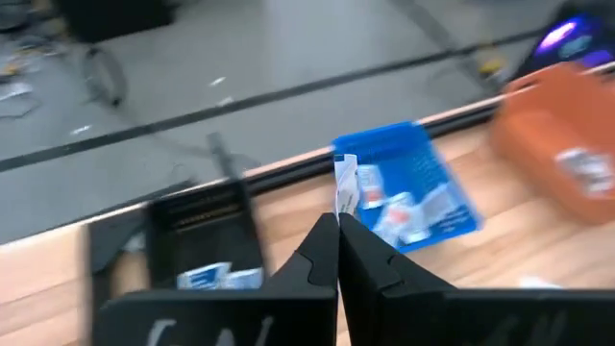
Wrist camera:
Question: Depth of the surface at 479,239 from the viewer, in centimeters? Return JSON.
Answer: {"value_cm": 36.6}

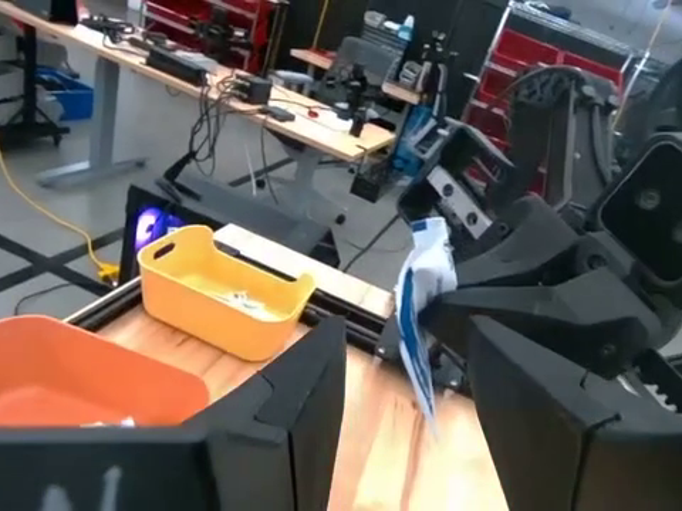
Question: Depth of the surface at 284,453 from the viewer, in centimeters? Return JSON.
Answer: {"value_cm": 5.6}

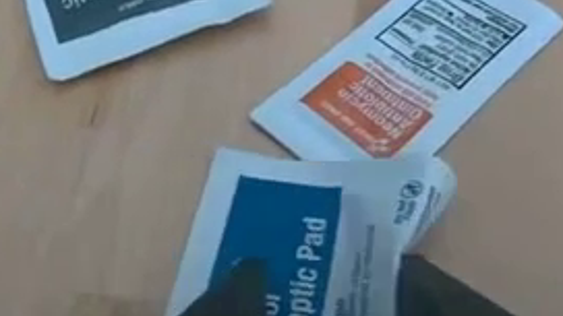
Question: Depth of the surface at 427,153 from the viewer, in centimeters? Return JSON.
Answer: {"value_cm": 12.3}

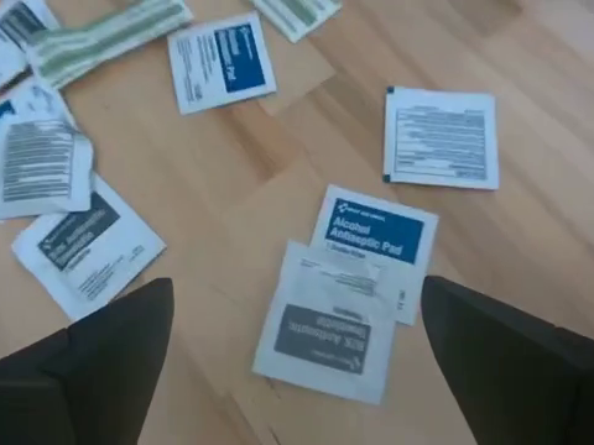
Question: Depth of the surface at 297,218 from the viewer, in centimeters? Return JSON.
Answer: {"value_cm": 18.1}

